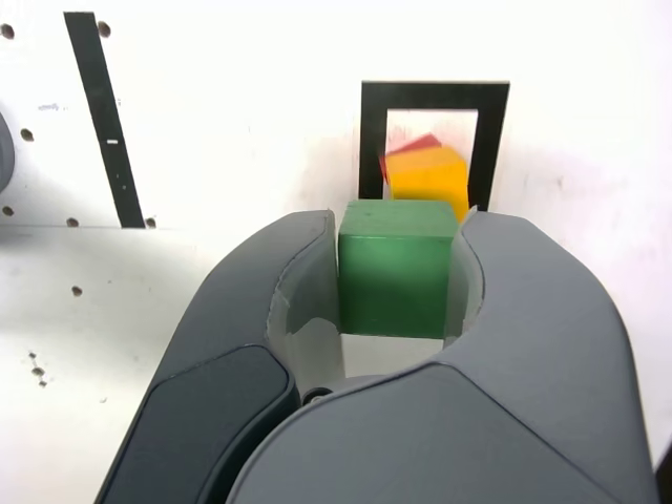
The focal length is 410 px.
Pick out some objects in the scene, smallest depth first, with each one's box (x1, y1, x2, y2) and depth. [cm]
1. yellow block: [385, 146, 468, 222]; 21.3 cm
2. black strip: [64, 13, 145, 228]; 26.2 cm
3. black strip: [359, 82, 509, 211]; 27.2 cm
4. red block: [379, 133, 441, 182]; 28.6 cm

